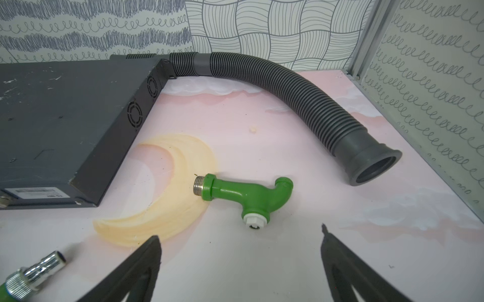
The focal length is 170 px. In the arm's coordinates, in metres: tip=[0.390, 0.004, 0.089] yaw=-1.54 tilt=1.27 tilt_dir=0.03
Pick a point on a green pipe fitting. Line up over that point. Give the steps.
Green pipe fitting: at (259, 199)
Spot straight below the gripper: (242, 277)
Offset right in the image: about 0.019 m
Offset up in the image: about 0.054 m
Image right, in the arm's axes = (cos(yaw), sin(yaw)) = (cos(-1.54), sin(-1.54)) = (0.031, -1.000)
Image up, in the arm's axes = (-sin(yaw), cos(yaw)) = (1.000, 0.031)
Move = offset right * image right + offset up * image up = 0.019 * (0.031, -1.000) + 0.054 * (1.000, 0.031) = (0.055, -0.017) m
New position = tip + move = (0.390, 0.004) + (0.055, -0.017) = (0.445, -0.013) m
Distance to move = sqrt(0.055^2 + (-0.017)^2) = 0.058 m
Lined up already (within 0.02 m)? 0.058 >= 0.02, so no
